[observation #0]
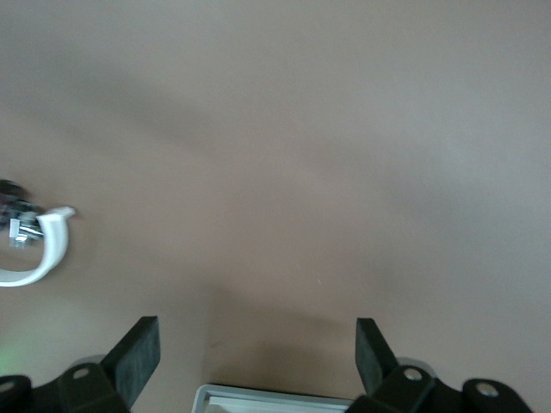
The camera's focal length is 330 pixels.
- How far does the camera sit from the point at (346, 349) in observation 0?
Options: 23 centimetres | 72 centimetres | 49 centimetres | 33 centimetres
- 49 centimetres
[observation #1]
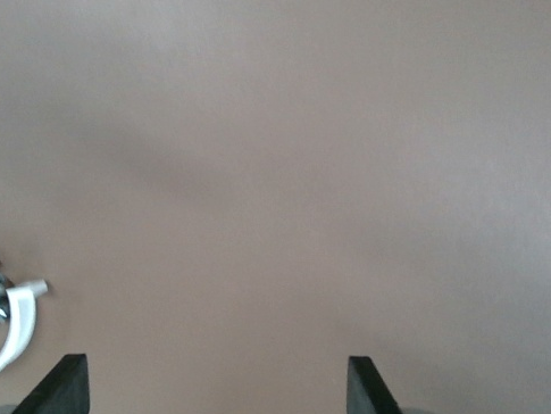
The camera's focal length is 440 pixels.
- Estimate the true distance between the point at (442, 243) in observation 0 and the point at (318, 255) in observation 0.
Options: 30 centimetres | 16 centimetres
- 16 centimetres
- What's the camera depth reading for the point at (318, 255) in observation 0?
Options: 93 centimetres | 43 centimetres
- 43 centimetres
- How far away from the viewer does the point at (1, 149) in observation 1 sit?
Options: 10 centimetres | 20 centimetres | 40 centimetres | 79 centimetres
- 40 centimetres
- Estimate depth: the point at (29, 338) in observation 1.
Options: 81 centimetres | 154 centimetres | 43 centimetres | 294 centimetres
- 43 centimetres
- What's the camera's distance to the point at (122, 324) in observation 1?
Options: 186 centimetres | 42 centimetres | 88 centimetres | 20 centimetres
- 42 centimetres
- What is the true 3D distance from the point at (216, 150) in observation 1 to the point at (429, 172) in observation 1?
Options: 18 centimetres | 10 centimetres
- 18 centimetres
